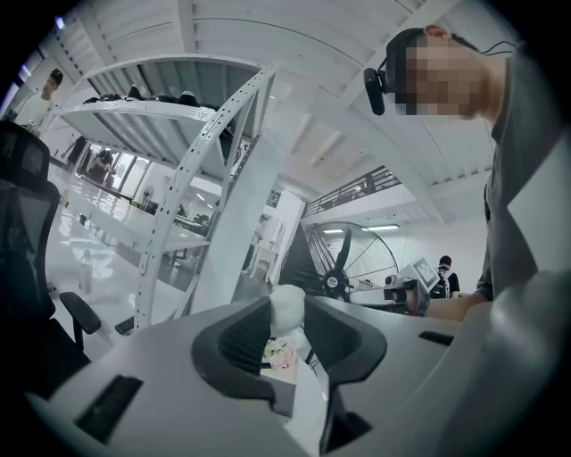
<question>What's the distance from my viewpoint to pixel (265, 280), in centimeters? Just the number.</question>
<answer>309.2</answer>
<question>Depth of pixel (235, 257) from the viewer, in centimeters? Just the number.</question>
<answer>74.6</answer>
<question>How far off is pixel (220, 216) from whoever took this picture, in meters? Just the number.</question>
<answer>0.735</answer>
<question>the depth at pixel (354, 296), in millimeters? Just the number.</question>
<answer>201</answer>
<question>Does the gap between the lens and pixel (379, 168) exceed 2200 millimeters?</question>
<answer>yes</answer>
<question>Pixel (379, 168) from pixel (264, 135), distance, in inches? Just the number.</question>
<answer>140.9</answer>
